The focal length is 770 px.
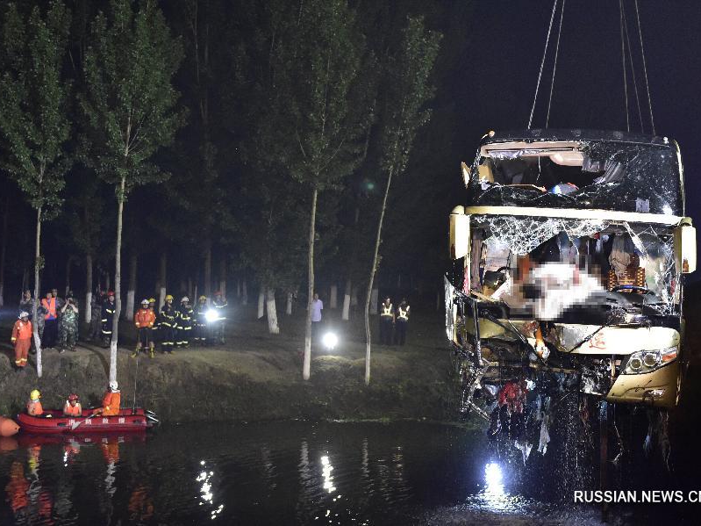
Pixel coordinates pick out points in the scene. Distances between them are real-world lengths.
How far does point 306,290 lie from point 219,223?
45.3 feet

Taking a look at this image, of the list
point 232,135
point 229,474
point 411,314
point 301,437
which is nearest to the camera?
point 229,474

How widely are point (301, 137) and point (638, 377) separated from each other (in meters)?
15.7

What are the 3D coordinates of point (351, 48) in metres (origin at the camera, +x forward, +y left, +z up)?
(23.44, -0.03, 6.56)

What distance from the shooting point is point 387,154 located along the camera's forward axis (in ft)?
79.7

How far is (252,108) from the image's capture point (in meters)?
28.9

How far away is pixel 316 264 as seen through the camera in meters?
34.3

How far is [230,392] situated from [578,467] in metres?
11.1

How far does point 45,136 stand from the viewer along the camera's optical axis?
72.4 feet

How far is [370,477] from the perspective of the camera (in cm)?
1627

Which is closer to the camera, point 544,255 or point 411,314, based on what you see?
point 544,255

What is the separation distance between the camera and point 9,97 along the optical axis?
2167cm

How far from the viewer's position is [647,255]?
11.5 meters

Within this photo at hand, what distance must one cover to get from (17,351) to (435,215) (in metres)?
22.7

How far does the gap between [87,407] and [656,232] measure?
16.2 metres

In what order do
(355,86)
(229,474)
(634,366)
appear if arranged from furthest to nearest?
(355,86), (229,474), (634,366)

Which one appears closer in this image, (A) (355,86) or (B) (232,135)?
(A) (355,86)

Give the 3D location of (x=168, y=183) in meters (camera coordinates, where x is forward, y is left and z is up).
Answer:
(31.22, 7.43, 3.23)

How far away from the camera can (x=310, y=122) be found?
23.8 m

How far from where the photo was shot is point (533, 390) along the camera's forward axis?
504 inches

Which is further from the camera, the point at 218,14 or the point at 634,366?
the point at 218,14

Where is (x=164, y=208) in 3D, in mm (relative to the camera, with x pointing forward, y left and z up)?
(34900, 8510, 2489)

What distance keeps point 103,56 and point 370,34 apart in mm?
12906
